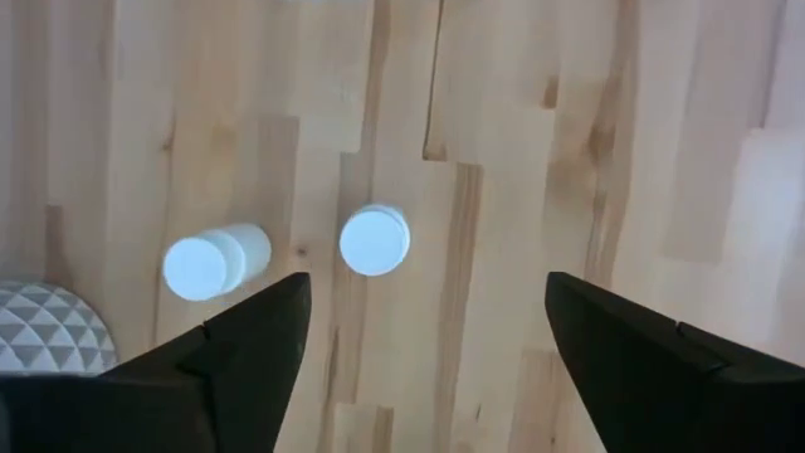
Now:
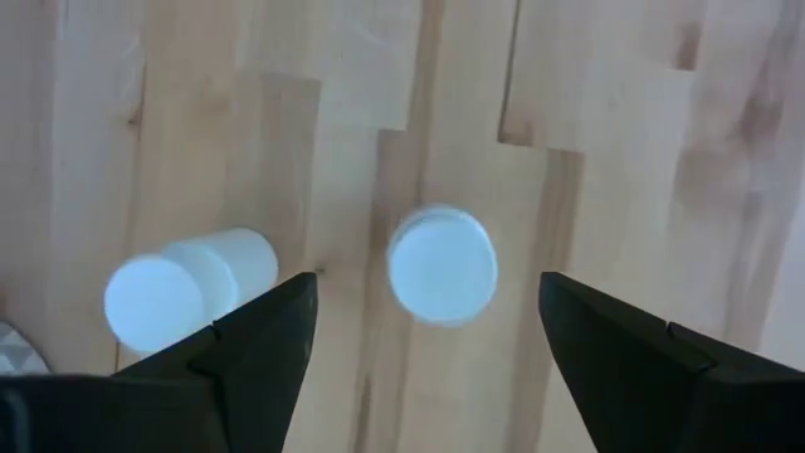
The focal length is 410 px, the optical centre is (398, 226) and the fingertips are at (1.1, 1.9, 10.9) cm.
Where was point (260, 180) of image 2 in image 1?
[257, 188]
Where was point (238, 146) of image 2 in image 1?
[241, 164]
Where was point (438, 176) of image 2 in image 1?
[382, 183]
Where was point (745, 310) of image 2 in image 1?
[598, 274]
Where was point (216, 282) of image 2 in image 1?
[235, 257]
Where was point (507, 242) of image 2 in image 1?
[431, 228]
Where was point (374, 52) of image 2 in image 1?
[336, 98]
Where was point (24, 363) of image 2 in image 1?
[91, 321]
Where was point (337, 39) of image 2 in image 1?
[311, 89]
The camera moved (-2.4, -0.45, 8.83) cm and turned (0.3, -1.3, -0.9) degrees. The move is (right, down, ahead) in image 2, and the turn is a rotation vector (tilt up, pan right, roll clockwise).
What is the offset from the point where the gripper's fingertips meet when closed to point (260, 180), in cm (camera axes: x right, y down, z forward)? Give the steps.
Match in image 1: (257, 188)
Lens distortion: small
Without the rotation = (257, 188) rotated by (-0.3, 1.3, 0.9) degrees = (268, 188)
Shift in x = 268 - 260 = 8 px, too small to triangulate
Estimated depth ≈ 20.4 cm
Right of the camera = (x - centre x) × depth / focal length = (260 - 398) × 20.4 / 410 = -6.9 cm
Down from the camera = (y - centre y) × depth / focal length = (180 - 226) × 20.4 / 410 = -2.3 cm
From the fingertips = (right, down, depth) - fingertips = (-6.9, -2.3, 20.4) - (1.1, 1.9, 10.9) = (-8.0, -4.2, 9.5) cm
Is that point where the fingertips would close? no
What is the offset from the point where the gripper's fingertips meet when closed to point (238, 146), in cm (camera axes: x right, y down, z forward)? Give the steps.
Match in image 1: (241, 164)
Lens distortion: small
Without the rotation = (241, 164) rotated by (-0.3, 1.3, 0.9) degrees = (253, 164)
Shift in y = 164 - 146 = 18 px
Pixels from centre = 164 - 226 = -62 px
Depth = (focal length × move down - pixels from centre × move ahead) / shift = (410 × (-0.45) - (-62) × 8.83) / 18 = (-184.5 - (-547.46)) / 18 = 362.96 / 18 = 20.2 cm
Right of the camera = (x - centre x) × depth / focal length = (238 - 398) × 20.2 / 410 = -7.9 cm
Down from the camera = (y - centre y) × depth / focal length = (146 - 226) × 20.2 / 410 = -3.9 cm
From the fingertips = (right, down, depth) - fingertips = (-7.9, -3.9, 20.2) - (1.1, 1.9, 10.9) = (-9.0, -5.8, 9.3) cm
Is that point where the fingertips would close? no
